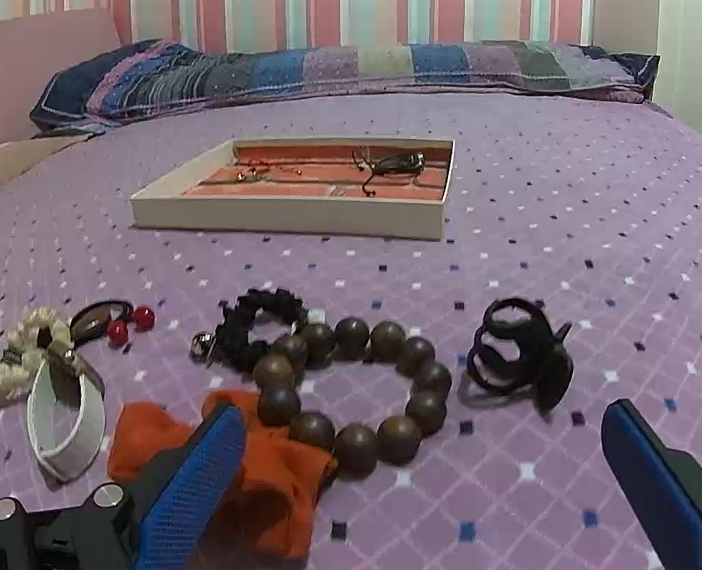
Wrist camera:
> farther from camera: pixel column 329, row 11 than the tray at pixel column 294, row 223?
yes
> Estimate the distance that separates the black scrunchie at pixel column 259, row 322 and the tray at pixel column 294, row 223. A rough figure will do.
14 cm
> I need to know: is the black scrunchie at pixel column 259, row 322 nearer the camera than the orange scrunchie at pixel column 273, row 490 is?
no
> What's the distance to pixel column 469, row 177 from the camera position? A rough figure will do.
50 cm
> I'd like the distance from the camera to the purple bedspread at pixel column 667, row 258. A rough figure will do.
29 cm
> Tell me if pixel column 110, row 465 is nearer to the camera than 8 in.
yes
